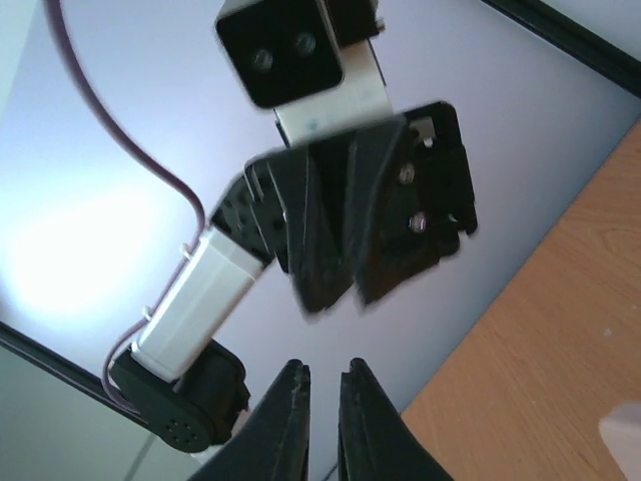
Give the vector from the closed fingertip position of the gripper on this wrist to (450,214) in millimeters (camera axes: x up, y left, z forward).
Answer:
(44, -59, 87)

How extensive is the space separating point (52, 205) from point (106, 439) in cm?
51.6

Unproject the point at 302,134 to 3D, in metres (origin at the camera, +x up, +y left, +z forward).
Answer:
(0.051, 0.008, 0.193)

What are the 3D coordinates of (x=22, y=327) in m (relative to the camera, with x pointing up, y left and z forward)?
(-0.185, 0.621, 0.809)

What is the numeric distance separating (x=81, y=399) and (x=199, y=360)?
0.602 metres

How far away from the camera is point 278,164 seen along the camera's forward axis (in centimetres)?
16.2

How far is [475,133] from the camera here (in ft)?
2.098

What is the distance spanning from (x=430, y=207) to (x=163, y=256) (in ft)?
2.150

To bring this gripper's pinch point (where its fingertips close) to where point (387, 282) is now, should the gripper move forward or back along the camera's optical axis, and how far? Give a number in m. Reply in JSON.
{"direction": "forward", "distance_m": 0.026}

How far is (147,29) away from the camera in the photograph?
627 millimetres

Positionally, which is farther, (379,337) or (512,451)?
(379,337)

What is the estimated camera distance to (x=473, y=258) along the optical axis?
2.273 ft

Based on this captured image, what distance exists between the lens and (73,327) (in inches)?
31.28

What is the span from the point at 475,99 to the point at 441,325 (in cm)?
40.0

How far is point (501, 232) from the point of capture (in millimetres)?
675

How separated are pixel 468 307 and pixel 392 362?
0.596 feet

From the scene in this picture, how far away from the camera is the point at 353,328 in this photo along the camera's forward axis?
2.491 feet

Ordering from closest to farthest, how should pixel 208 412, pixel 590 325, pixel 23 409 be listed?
pixel 208 412 → pixel 590 325 → pixel 23 409

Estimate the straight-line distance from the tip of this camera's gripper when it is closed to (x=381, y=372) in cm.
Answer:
73.8

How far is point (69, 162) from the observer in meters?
0.699

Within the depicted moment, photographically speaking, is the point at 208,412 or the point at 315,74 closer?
the point at 315,74

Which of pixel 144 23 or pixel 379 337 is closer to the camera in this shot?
pixel 144 23

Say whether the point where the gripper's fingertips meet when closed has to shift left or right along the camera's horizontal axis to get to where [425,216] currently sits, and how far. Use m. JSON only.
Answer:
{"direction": "right", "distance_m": 0.042}

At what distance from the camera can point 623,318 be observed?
1.240ft

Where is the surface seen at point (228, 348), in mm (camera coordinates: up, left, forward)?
(-226, 189, 808)

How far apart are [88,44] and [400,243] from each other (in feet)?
2.347

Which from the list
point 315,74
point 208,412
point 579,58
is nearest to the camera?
point 315,74
